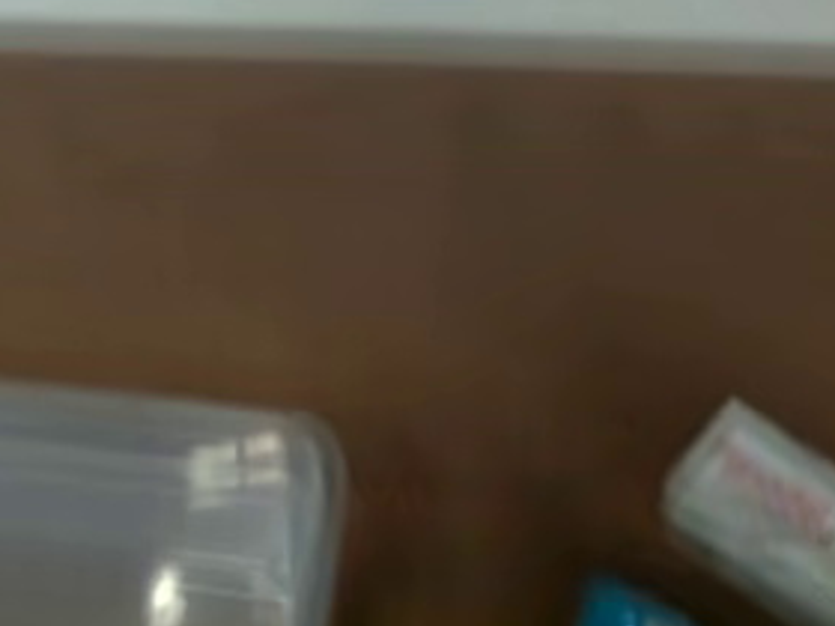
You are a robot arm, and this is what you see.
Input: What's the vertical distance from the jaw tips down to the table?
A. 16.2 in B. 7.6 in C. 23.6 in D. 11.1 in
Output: D
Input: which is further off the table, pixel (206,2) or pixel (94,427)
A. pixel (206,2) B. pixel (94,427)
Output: B
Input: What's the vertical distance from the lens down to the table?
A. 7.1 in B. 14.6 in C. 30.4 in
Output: B
